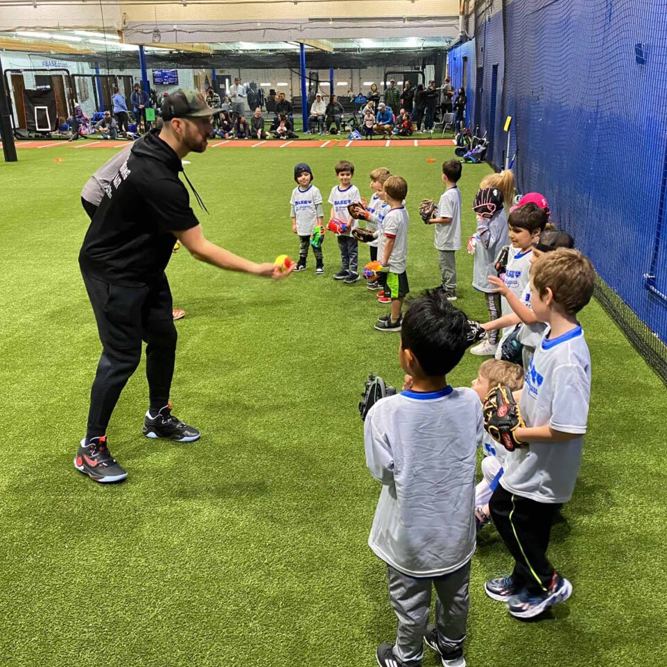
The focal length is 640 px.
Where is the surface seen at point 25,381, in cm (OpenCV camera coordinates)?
(-254, 40, 526)

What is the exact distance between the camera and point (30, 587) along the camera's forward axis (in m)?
3.06

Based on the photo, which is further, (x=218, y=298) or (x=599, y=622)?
(x=218, y=298)

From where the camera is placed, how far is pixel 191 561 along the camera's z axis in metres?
3.23

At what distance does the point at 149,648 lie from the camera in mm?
2709

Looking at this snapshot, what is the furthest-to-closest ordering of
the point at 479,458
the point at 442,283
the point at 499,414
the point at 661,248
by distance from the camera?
the point at 442,283, the point at 661,248, the point at 479,458, the point at 499,414

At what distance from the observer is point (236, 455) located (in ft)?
13.7

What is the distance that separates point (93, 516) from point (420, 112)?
27542 mm

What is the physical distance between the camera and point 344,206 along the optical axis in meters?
7.35

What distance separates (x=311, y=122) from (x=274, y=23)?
6152 mm

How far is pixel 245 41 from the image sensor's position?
30.5 m

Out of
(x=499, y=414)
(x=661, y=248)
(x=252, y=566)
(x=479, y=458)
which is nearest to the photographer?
(x=499, y=414)

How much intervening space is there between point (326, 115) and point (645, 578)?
27567 millimetres

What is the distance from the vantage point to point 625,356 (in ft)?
18.2

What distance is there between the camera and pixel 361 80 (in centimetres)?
3996

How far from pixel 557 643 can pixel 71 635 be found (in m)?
2.10

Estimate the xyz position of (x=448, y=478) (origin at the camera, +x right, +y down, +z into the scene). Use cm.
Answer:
(40, 50, 219)

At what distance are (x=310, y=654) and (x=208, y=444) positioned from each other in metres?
1.91

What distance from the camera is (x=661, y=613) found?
283cm

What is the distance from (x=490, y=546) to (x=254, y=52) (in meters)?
34.5

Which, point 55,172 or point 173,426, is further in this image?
point 55,172

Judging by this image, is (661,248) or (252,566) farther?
(661,248)

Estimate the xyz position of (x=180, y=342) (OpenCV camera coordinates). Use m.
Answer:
(-1.46, 0.08, 6.08)
